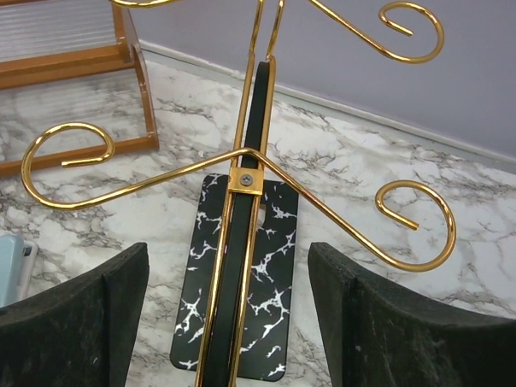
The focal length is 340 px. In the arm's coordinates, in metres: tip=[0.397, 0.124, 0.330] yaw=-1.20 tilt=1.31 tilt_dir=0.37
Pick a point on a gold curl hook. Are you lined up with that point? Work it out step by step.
Gold curl hook: pixel (211, 161)
Where the gripper would land, going straight down: (229, 267)
Offset right in the image ≈ -0.010 m
Offset up in the image ≈ 0.062 m
Image right, in the arm's axes = (cos(yaw), sin(yaw)) = (cos(-1.20), sin(-1.20)) = (0.362, -0.932)
Image up, in the arm's axes = (-sin(yaw), cos(yaw)) = (0.932, 0.362)
Move = offset right × image right + offset up × image up = -0.010 × (0.362, -0.932) + 0.062 × (0.932, 0.362) = (0.054, 0.032) m
Goal = tip + move = (0.397, 0.124) + (0.054, 0.032) = (0.451, 0.156) m
Distance to move = √(0.054² + 0.032²) = 0.063 m
Lined up (within 0.02 m)? 0.063 ≥ 0.02, so no
